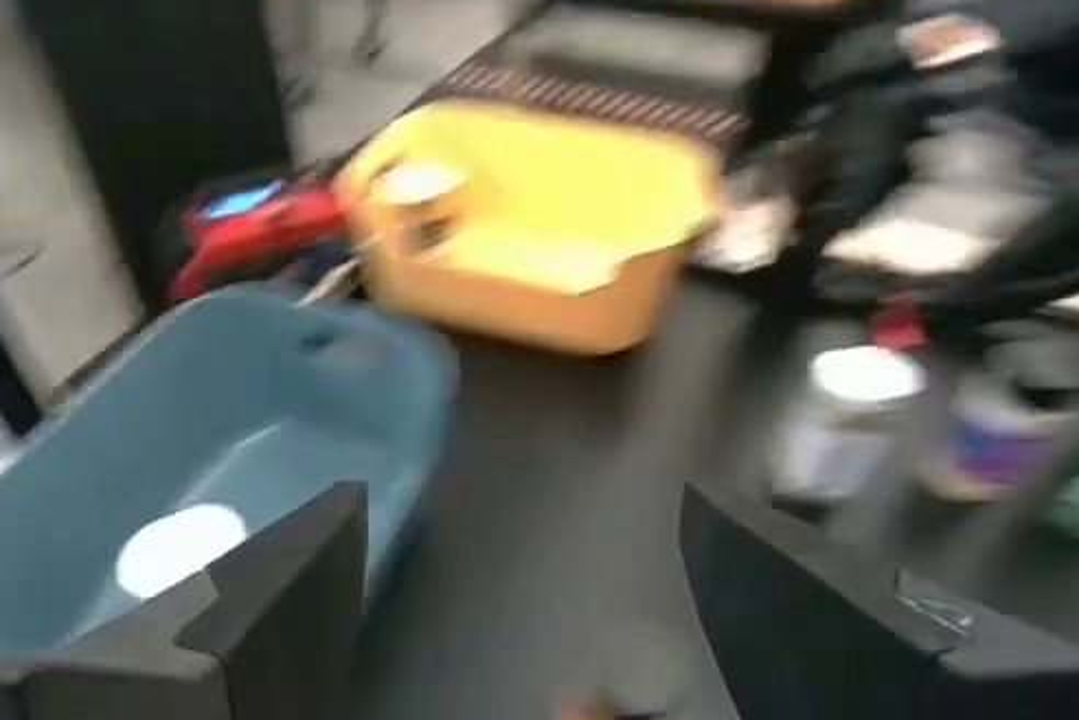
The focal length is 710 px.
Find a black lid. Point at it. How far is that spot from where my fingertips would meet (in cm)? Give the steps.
Where the fingertips would meet: at (528, 508), depth ~ 11.0 cm
Black lid: at (1049, 369), depth ~ 42.7 cm
Forward = object depth - fingertip depth = 42.7 - 11.0 = 31.7 cm
Right of the fingertips ~ 34.7 cm
Down from the fingertips ~ -2.8 cm
Total distance = sqrt(forward**2 + right**2 + down**2) = sqrt(31.7**2 + 34.7**2 + (-2.8)**2) = 47.1 cm
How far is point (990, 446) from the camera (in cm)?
45.9
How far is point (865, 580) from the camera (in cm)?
7.2
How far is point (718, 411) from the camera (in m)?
0.557
